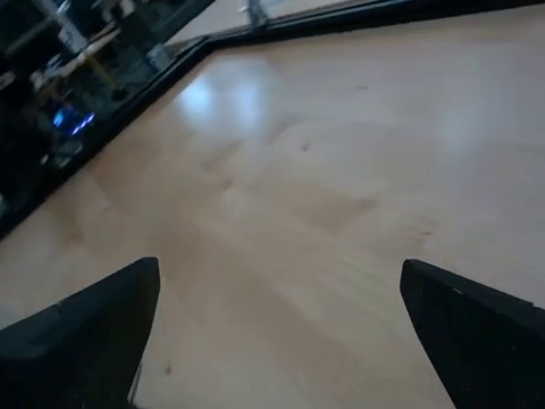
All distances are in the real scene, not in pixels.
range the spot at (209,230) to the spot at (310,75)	18.9 cm
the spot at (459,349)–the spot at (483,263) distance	8.2 cm
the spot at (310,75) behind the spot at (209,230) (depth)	9.2 cm
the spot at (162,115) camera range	51.8 cm
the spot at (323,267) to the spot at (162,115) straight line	40.7 cm
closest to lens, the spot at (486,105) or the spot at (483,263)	the spot at (483,263)
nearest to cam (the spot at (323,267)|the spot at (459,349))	the spot at (459,349)
